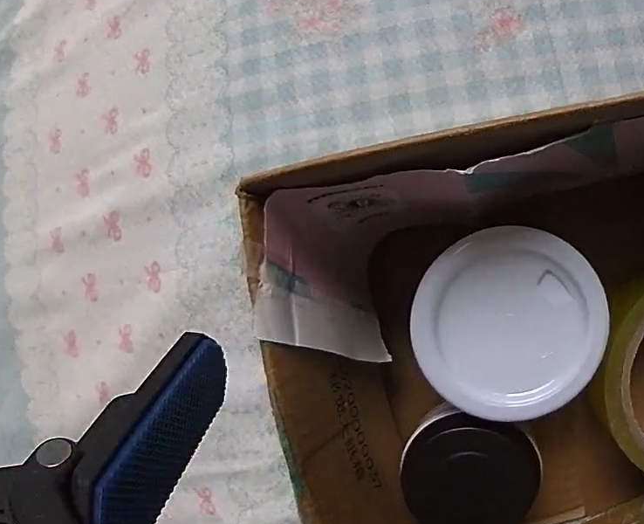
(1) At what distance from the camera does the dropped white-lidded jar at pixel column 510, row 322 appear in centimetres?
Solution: 17.5
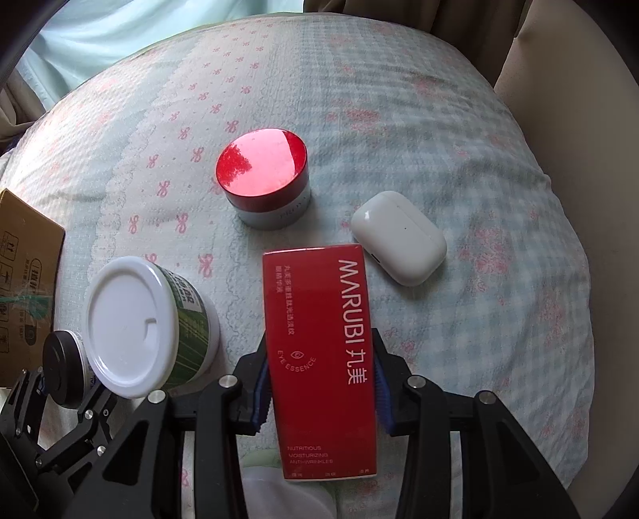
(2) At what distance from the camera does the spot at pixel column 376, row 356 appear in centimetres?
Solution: 9.3
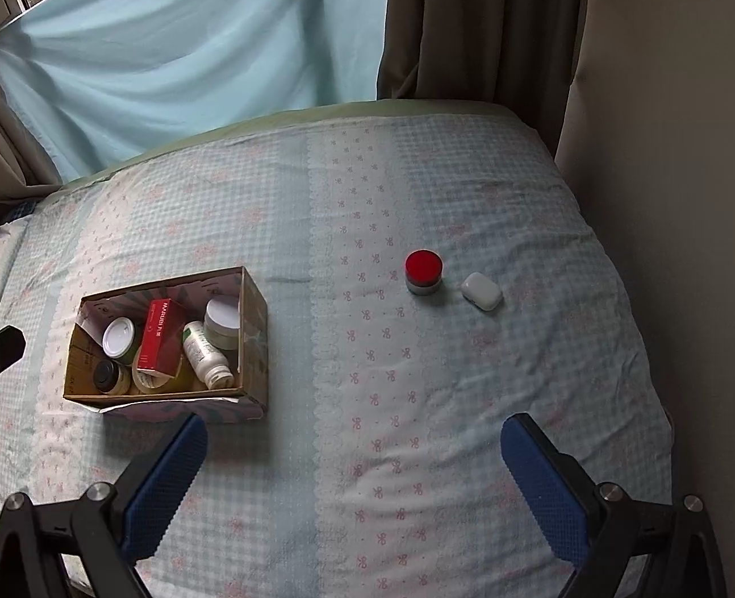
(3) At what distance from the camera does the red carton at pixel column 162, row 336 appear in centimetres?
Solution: 40.9
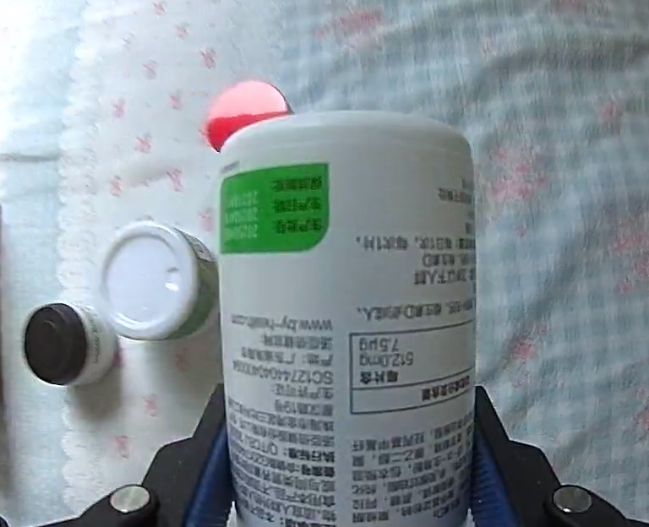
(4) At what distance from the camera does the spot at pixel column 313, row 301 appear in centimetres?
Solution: 7.6
